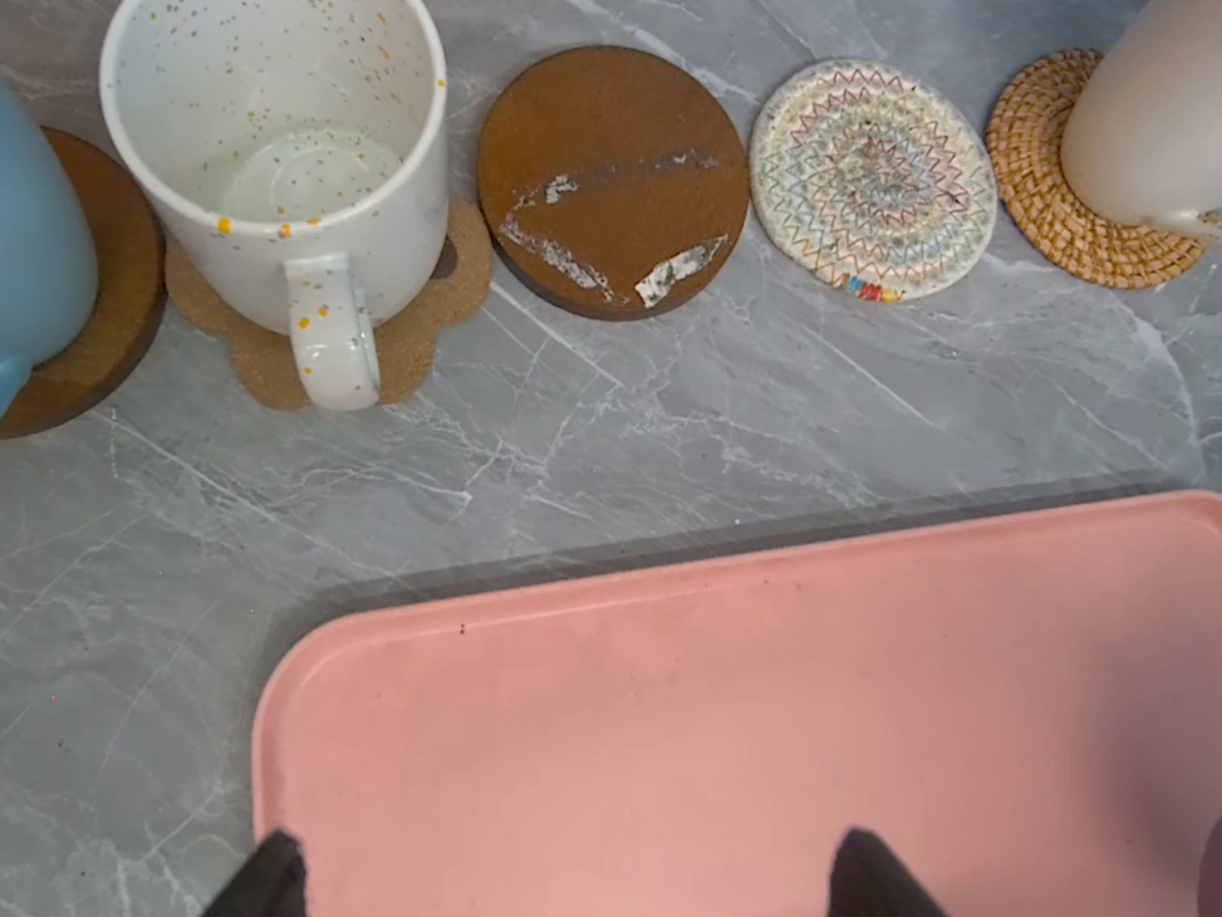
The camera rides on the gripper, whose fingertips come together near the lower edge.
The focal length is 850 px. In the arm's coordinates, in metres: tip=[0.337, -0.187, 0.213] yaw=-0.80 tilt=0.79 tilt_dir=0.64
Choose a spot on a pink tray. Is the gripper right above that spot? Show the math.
Pink tray: pixel (572, 775)
Going straight down, the gripper lands at: (485, 766)
Offset right in the image ≈ 0.028 m
Offset up in the image ≈ -0.004 m
Image right, in the arm's axes = (cos(yaw), sin(yaw)) = (cos(-0.80), sin(-0.80)) = (0.697, -0.717)
Image up, in the arm's axes = (-sin(yaw), cos(yaw)) = (0.717, 0.697)
Move = offset right · image right + offset up · image up = 0.028 · (0.697, -0.717) + (-0.004) · (0.717, 0.697) = (0.017, -0.023) m
New position = tip + move = (0.337, -0.187) + (0.017, -0.023) = (0.354, -0.210) m
Distance to move = √(0.017² + (-0.023)²) = 0.029 m
Lined up (within 0.02 m)? 0.029 ≥ 0.02, so no
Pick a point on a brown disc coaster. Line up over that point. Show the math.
Brown disc coaster: pixel (1124, 256)
Going straight down, the gripper lands at: (485, 766)
Offset right in the image ≈ 0.267 m
Offset up in the image ≈ 0.184 m
Image right, in the arm's axes = (cos(yaw), sin(yaw)) = (cos(-0.80), sin(-0.80)) = (0.697, -0.717)
Image up, in the arm's axes = (-sin(yaw), cos(yaw)) = (0.717, 0.697)
Move = offset right · image right + offset up · image up = 0.267 · (0.697, -0.717) + 0.184 · (0.717, 0.697) = (0.318, -0.063) m
New position = tip + move = (0.337, -0.187) + (0.318, -0.063) = (0.655, -0.250) m
Distance to move = √(0.318² + (-0.063)²) = 0.324 m
Lined up already (within 0.02 m)? 0.324 ≥ 0.02, so no
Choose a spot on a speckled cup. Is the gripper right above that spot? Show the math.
Speckled cup: pixel (270, 58)
Going straight down, the gripper lands at: (485, 766)
Offset right in the image ≈ -0.078 m
Offset up in the image ≈ 0.210 m
Image right, in the arm's axes = (cos(yaw), sin(yaw)) = (cos(-0.80), sin(-0.80)) = (0.697, -0.717)
Image up, in the arm's axes = (-sin(yaw), cos(yaw)) = (0.717, 0.697)
Move = offset right · image right + offset up · image up = -0.078 · (0.697, -0.717) + 0.210 · (0.717, 0.697) = (0.096, 0.202) m
New position = tip + move = (0.337, -0.187) + (0.096, 0.202) = (0.433, 0.015) m
Distance to move = √(0.096² + 0.202²) = 0.224 m
Lined up (within 0.02 m)? 0.224 ≥ 0.02, so no
